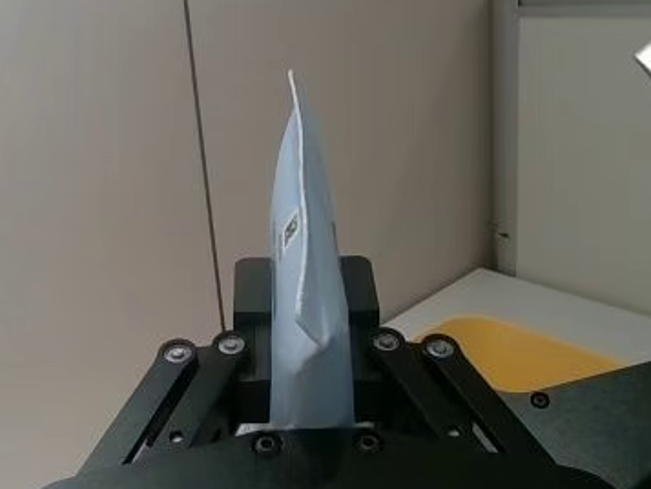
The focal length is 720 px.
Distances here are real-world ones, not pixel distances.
Going straight from point (143, 234) to point (139, 90) covers 118 mm.
Seen from the camera, point (143, 234) lies at a depth of 581 mm.
From the lens, point (154, 250) is about 593 mm away.
The range from the camera to point (620, 320) is 857 mm.
Point (95, 103) appears at a camera distance of 519 mm.
Going straight from point (44, 114) to point (95, 103) covers 41 mm.
